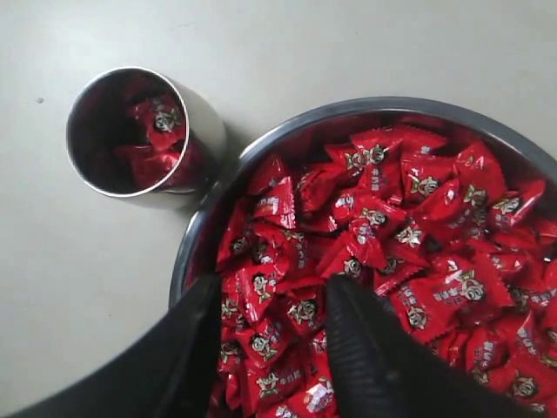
### What's the camera depth reading for the red candies at (383, 219)? Use a full sentence.
The depth of the red candies at (383, 219) is 23.0cm.

### What's the range from the camera to the spot at pixel (531, 186)? Use a full sentence.
Along the camera's viewing axis, the spot at pixel (531, 186) is 21.9cm out.

### How far is the spot at pixel (31, 363) from where the picture was taken? Use a full sentence.
From the lens, the spot at pixel (31, 363) is about 29.6cm away.

### Camera-to-spot at pixel (265, 115) range? Use a full sentence.
From where the picture was taken, the spot at pixel (265, 115) is about 28.0cm away.

